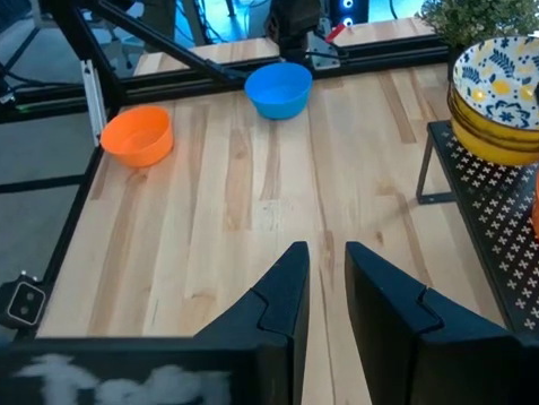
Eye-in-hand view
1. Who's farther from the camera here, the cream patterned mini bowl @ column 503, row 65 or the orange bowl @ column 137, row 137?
the orange bowl
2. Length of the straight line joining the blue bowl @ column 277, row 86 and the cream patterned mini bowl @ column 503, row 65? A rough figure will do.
16 inches
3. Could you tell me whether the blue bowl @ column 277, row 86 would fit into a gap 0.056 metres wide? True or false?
false
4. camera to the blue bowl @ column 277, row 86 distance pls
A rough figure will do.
27 inches
